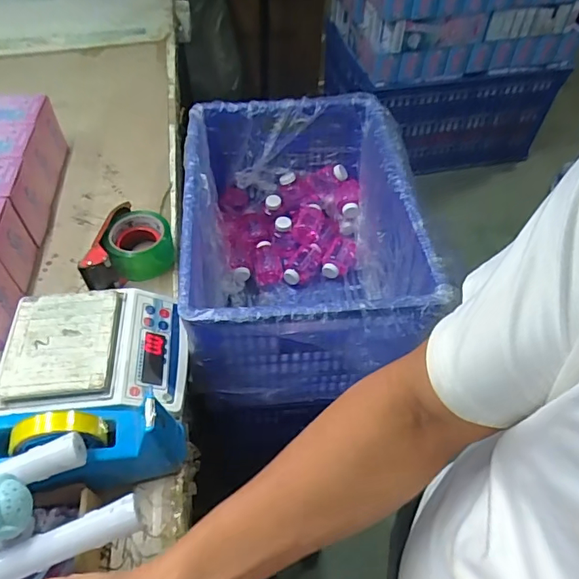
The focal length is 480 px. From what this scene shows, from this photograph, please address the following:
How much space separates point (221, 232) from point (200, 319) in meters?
0.344

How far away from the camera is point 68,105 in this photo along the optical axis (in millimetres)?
1026

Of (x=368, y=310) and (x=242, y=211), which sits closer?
(x=368, y=310)

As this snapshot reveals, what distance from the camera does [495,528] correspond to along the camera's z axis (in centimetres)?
29.6

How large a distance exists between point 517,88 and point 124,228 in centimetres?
176.8

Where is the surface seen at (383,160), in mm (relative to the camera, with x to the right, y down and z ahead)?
(159, -218, 802)

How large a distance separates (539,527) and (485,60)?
1849 millimetres

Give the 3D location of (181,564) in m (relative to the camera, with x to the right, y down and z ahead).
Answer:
(-0.067, 0.171, 0.295)

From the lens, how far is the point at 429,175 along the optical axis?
207.3cm

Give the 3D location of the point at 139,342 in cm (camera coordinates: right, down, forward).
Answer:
(-19.4, 6.9, 61.3)

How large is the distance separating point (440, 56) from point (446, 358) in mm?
1744

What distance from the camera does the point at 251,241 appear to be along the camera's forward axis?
1.000 metres

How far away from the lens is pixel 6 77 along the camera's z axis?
105.4 centimetres

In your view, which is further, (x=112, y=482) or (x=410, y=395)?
(x=112, y=482)

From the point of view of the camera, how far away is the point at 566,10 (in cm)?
167.1

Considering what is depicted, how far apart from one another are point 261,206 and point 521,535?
850mm

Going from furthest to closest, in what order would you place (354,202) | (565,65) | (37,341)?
(565,65) → (354,202) → (37,341)

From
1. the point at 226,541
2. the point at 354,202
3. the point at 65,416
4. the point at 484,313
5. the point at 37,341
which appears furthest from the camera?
the point at 354,202

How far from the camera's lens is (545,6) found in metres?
1.653

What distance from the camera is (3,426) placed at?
0.501m

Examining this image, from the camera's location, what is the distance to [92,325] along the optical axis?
599mm

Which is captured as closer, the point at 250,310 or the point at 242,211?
the point at 250,310

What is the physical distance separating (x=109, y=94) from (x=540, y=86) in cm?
167.9
